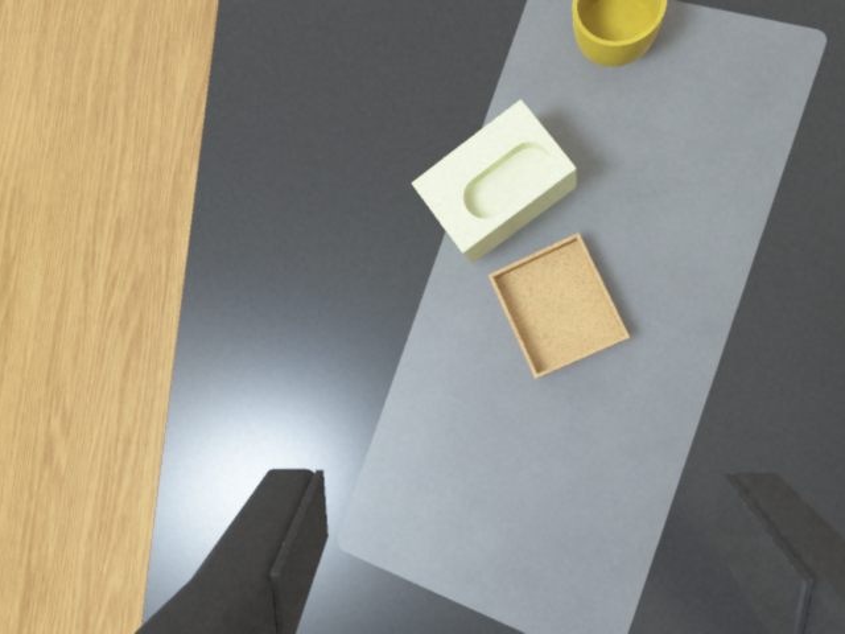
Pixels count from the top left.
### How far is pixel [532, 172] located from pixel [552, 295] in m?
0.083

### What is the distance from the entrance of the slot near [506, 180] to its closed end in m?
0.012

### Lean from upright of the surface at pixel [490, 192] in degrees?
90

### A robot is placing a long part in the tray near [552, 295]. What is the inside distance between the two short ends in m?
0.072

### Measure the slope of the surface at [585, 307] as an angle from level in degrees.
0

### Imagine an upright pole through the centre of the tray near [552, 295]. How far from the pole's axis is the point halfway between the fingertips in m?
0.072

